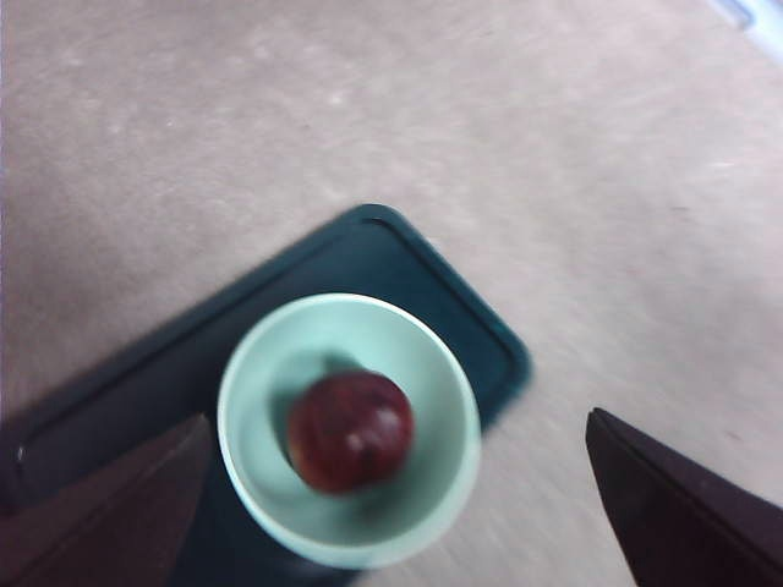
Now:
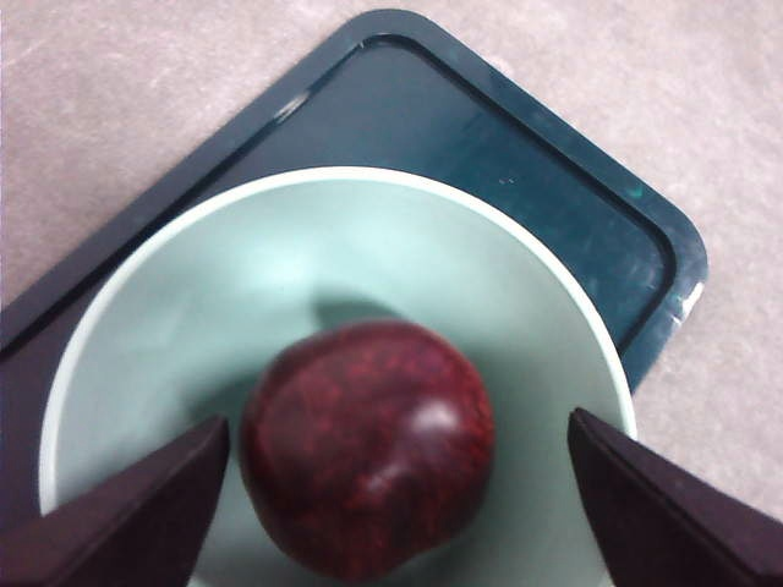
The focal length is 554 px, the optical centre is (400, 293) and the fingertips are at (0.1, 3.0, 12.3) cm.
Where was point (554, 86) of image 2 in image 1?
[465, 261]
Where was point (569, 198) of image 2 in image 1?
[464, 325]
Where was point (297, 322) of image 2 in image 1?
[312, 367]
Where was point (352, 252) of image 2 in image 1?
[350, 336]
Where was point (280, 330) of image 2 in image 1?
[303, 370]
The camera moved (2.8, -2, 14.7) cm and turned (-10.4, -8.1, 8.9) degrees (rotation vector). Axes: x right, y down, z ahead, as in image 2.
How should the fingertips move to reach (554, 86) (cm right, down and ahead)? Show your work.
In image 1: (465, 261)
Lens distortion: small
Corrected for the turn = (465, 261) rotated by (10.4, 8.1, -8.9) degrees = (535, 139)
Parallax in y = 139 - 86 = 53 px
Pixels from centre = 139 - 293 = -154 px
Depth = (focal length · move down - pixels from centre · move ahead) / parallax = (554 · (-2) - (-154) · 14.7) / 53 = (-1108 - (-2263.8)) / 53 = 1155.8 / 53 = 21.8 cm
Right of the camera = (x - centre x) · depth / focal length = (554 - 400) · 21.8 / 554 = 6.1 cm
Down from the camera = (y - centre y) · depth / focal length = (86 - 293) · 21.8 / 554 = -8.1 cm
From the fingertips = (right, down, depth) - fingertips = (6.1, -8.1, 21.8) - (0.1, 3.0, 12.3) = (6.0, -11.1, 9.5) cm
Between the fingers? no
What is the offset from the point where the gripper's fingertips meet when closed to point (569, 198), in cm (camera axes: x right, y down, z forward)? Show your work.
In image 1: (464, 325)
Lens distortion: small
Corrected for the turn = (464, 325) rotated by (10.4, 8.1, -8.9) degrees = (542, 207)
Parallax in x = 542 - 569 = -27 px
Pixels from centre = 542 - 400 = 142 px
Depth = (focal length · move right - pixels from centre · move ahead) / parallax = (554 · 2.8 - 142 · 14.7) / (-27) = (1551.2 - 2087.4) / (-27) = -536.2 / (-27) = 19.9 cm
Right of the camera = (x - centre x) · depth / focal length = (569 - 400) · 19.9 / 554 = 6.1 cm
Down from the camera = (y - centre y) · depth / focal length = (198 - 293) · 19.9 / 554 = -3.4 cm
From the fingertips = (right, down, depth) - fingertips = (6.1, -3.4, 19.9) - (0.1, 3.0, 12.3) = (6.0, -6.4, 7.6) cm
Between the fingers? no
